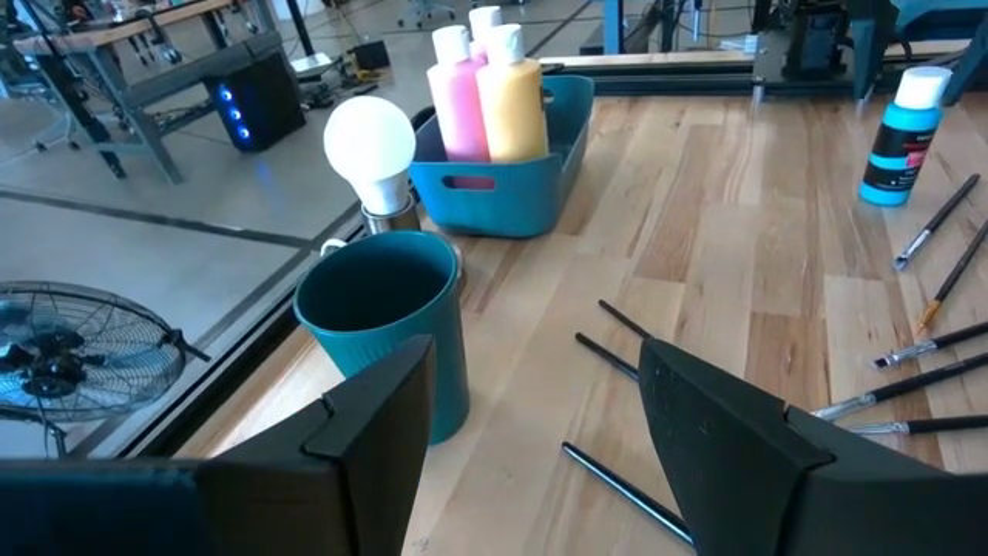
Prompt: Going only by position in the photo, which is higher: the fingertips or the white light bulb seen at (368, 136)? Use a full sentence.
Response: In the photo, the white light bulb seen at (368, 136) appears higher than the fingertips.

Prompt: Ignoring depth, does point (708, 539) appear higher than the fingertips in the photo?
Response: No.

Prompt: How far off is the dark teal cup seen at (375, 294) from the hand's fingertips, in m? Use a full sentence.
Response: From the fingertips, the distance to the dark teal cup seen at (375, 294) comes to 0.196 m.

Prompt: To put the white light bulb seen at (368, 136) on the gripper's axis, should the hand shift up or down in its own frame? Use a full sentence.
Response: To aim directly at the white light bulb seen at (368, 136), the end effector must shift, in its own frame, up.

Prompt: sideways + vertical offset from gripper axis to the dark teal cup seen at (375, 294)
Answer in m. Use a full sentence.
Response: The alignment correction needed for the dark teal cup seen at (375, 294) in the gripper frame is 0.080 m left and 0.050 m down.

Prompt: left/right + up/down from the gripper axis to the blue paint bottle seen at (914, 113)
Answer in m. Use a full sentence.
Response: The sideways and vertical offset from the gripper's axis to the blue paint bottle seen at (914, 113) is 0.286 m right and 0.048 m up.

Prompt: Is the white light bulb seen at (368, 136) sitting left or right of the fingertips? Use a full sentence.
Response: To grasp the white light bulb seen at (368, 136), the jaws have to slide left.

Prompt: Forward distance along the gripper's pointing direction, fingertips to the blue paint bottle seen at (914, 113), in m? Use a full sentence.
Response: For the fingertips to be even with the blue paint bottle seen at (914, 113), the arm must advance 0.275 m.

